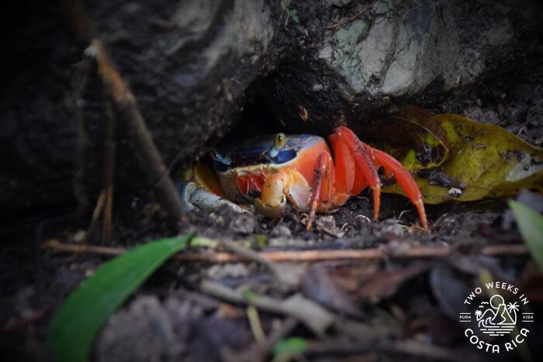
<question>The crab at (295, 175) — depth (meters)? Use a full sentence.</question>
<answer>From the lens, the crab at (295, 175) is about 0.164 m away.</answer>
